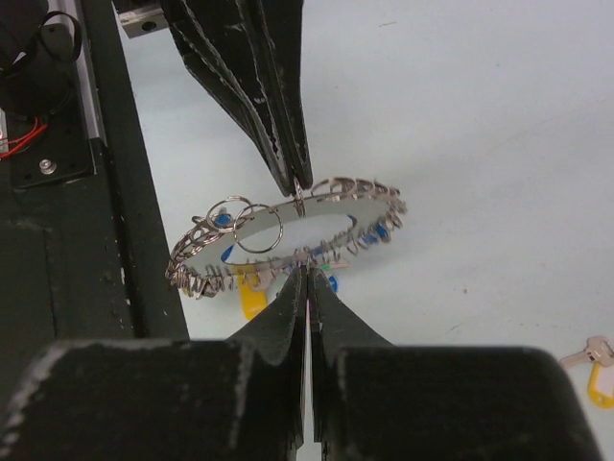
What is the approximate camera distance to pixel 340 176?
1.263 ft

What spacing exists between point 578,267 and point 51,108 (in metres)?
0.544

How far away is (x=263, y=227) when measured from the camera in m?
0.179

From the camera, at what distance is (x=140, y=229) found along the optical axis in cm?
35.8

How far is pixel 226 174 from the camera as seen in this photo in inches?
14.89

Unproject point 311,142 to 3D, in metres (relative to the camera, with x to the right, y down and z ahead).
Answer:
(0.000, -0.095, 0.398)

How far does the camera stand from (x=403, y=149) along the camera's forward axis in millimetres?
402

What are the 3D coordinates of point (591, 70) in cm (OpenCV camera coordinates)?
(35.0, -20.2, 46.3)

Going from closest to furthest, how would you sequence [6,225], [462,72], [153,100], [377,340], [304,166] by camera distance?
[377,340] < [304,166] < [6,225] < [153,100] < [462,72]

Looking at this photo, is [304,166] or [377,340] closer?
[377,340]

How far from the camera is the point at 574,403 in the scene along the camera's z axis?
32 mm

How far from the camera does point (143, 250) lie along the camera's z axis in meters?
0.350

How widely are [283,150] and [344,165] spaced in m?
0.249

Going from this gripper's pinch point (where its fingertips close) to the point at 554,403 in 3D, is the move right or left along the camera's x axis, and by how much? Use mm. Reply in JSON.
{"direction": "right", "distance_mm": 22}

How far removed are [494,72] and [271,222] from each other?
41.2 centimetres

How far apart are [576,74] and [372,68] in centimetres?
25.7

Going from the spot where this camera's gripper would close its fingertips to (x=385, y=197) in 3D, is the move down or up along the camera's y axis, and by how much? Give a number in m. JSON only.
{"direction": "up", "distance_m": 0.036}

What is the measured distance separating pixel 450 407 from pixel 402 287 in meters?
0.327

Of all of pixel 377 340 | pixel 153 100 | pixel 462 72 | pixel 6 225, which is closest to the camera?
pixel 377 340

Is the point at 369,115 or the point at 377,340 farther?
the point at 369,115

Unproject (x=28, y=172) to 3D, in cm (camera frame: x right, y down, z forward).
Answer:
(-27.1, -5.8, 35.4)

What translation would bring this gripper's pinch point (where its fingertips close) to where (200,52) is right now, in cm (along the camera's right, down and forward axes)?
(-4.4, -9.1, 0.3)

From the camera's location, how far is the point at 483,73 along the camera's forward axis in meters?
0.450

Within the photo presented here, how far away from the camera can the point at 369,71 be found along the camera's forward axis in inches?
17.26

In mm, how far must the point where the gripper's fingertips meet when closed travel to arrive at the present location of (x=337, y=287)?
198

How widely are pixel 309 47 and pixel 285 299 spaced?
0.414 meters
